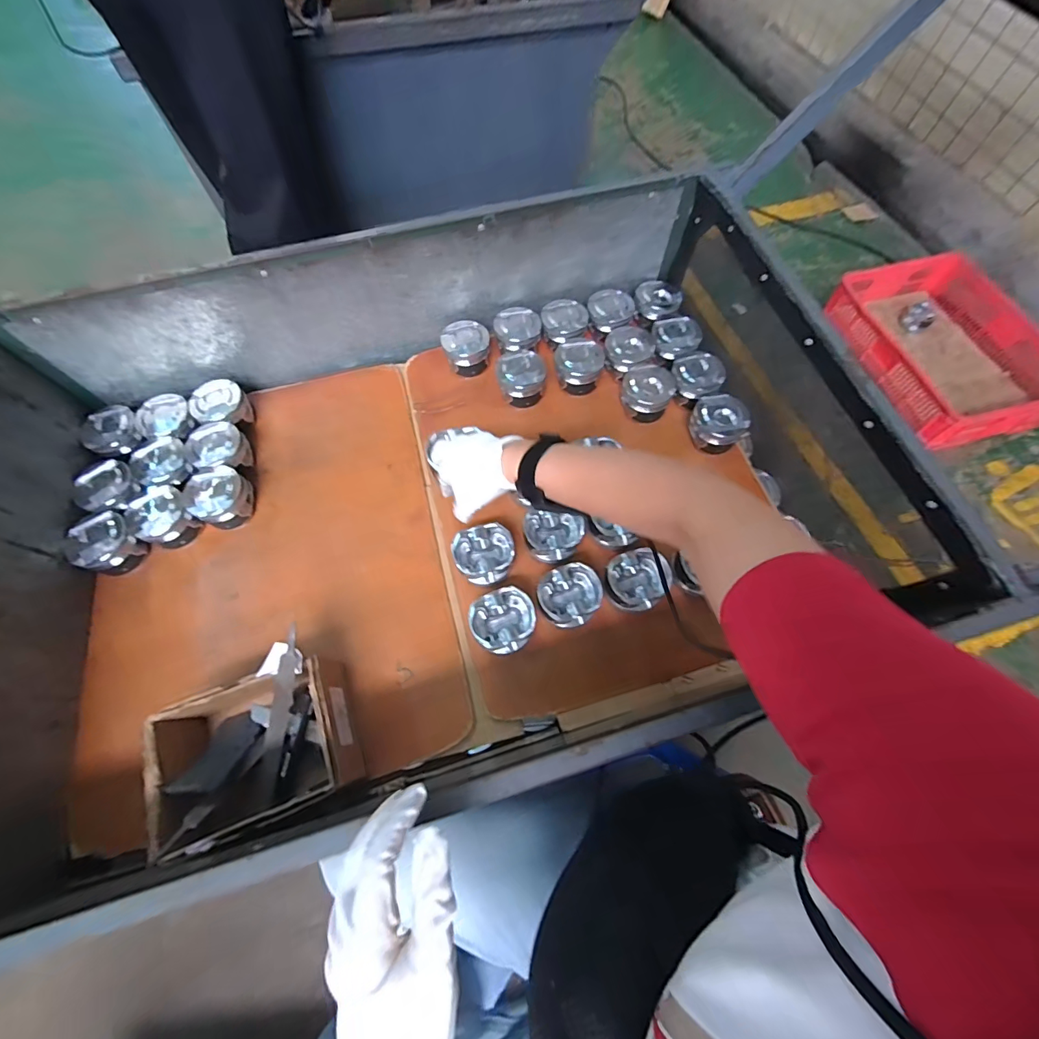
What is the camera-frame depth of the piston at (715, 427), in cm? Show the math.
Edges: (688, 423), (751, 423)
Actual span across the view ≈ 10.3 cm
Apparent span = 751 − 688 = 63 px
Focal length ≈ 440 px
Distance = focal length × actual span / apparent span = 440 × 10.3 / 63 = 71.9 cm
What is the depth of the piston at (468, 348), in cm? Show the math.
Edges: (465, 320), (465, 377)
Actual span across the view ≈ 10.3 cm
Apparent span = 377 − 320 = 57 px
Distance = focal length × actual span / apparent span = 440 × 10.3 / 57 = 79.5 cm
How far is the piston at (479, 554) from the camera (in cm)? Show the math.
Edges: (451, 551), (515, 551)
Actual span across the view ≈ 9.3 cm
Apparent span = 515 − 451 = 64 px
Distance = focal length × actual span / apparent span = 440 × 9.3 / 64 = 63.9 cm
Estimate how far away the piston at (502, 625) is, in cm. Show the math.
Edges: (501, 587), (501, 656)
Actual span across the view ≈ 9.4 cm
Apparent span = 656 − 587 = 69 px
Distance = focal length × actual span / apparent span = 440 × 9.4 / 69 = 59.9 cm
